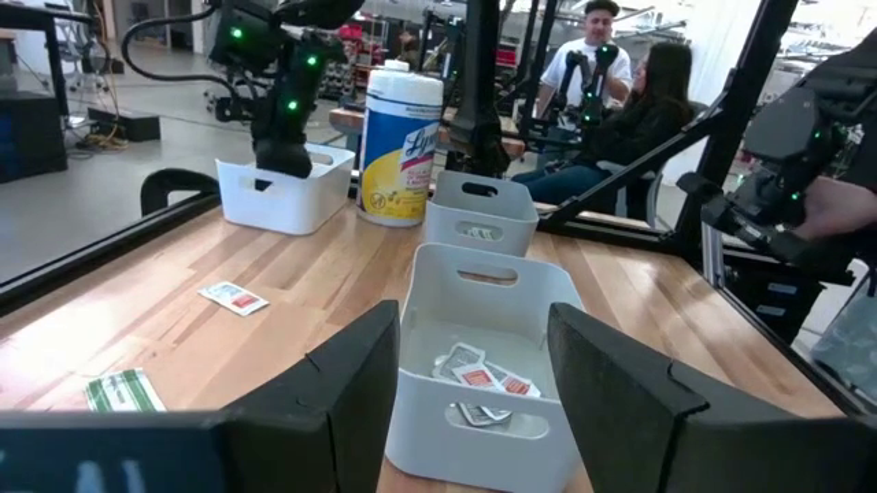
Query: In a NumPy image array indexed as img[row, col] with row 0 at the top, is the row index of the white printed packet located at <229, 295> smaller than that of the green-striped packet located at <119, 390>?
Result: yes
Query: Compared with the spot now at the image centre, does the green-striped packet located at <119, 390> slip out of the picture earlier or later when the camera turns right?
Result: earlier
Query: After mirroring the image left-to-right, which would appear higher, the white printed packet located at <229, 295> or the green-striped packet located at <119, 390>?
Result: the white printed packet
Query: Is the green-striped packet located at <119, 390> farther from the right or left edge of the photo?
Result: right
